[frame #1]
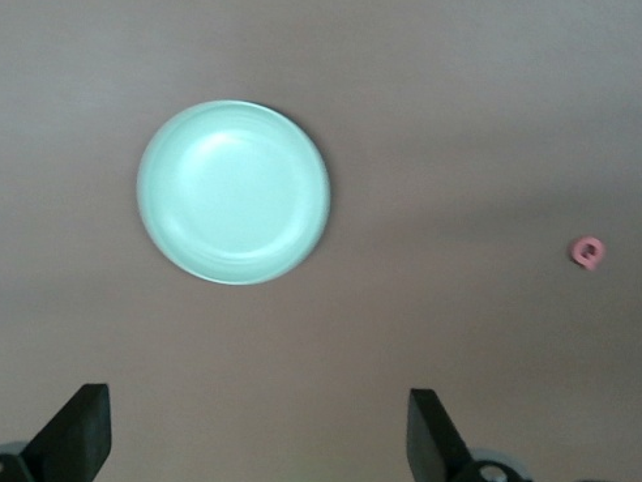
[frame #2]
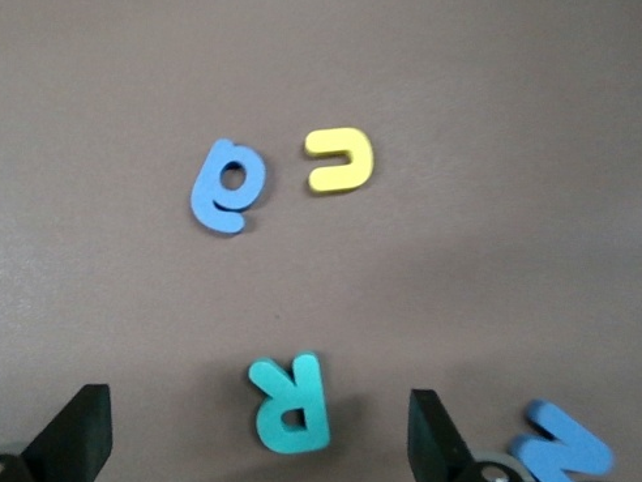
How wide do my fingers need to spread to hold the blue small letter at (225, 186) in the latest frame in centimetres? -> Somewhere near 2.4 cm.
